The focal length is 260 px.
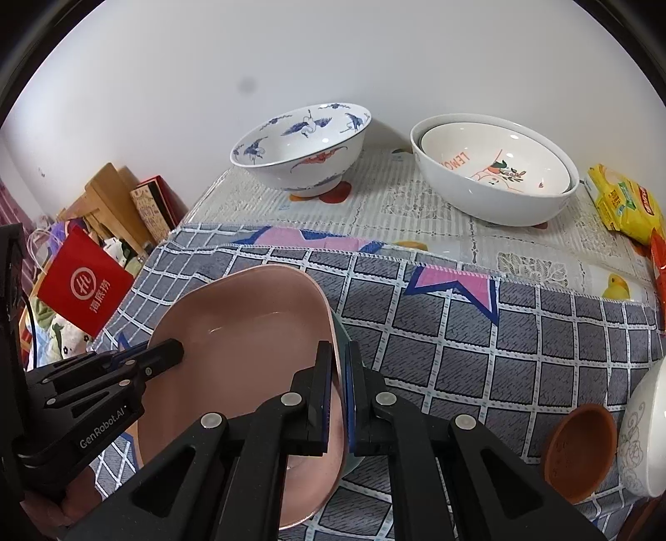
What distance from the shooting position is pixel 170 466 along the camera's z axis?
0.044 meters

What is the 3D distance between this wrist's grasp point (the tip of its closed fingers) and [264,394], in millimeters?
57

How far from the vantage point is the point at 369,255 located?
218mm

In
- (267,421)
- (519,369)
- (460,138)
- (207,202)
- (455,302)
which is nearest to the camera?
(267,421)

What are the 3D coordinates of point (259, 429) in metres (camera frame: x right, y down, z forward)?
(-0.022, 0.042, 0.062)

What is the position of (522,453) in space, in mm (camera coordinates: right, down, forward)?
(127, 118, 113)

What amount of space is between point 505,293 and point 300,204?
0.249 metres

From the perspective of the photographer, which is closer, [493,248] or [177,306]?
[177,306]

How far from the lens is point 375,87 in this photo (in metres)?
0.280

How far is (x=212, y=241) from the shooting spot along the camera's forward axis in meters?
0.298

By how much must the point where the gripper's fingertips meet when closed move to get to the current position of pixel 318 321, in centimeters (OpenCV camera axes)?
(-1.3, -1.5, 1.6)

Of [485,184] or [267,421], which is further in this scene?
[485,184]

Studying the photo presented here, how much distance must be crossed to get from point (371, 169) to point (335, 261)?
0.181 metres

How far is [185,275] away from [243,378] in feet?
0.591

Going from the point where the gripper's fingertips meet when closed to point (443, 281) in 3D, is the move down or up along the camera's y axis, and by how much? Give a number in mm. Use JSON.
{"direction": "up", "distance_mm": 39}

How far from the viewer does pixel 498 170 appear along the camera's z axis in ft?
0.850

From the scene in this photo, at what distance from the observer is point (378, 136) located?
1.124ft

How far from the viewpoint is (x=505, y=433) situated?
12.6cm

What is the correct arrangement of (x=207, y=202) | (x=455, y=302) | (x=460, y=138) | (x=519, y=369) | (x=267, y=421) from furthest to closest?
(x=207, y=202), (x=460, y=138), (x=455, y=302), (x=519, y=369), (x=267, y=421)

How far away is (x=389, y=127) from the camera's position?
0.326 meters

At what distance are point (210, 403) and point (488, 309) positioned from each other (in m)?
0.218

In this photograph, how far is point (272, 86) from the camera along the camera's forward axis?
30.9 cm

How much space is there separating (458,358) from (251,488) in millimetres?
164

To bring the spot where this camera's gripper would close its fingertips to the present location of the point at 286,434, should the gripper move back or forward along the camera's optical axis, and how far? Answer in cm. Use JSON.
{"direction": "back", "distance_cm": 6.4}

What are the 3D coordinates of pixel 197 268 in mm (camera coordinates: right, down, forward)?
(-163, -17, 266)

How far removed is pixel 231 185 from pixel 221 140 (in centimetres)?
13.4

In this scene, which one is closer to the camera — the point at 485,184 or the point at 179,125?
the point at 485,184
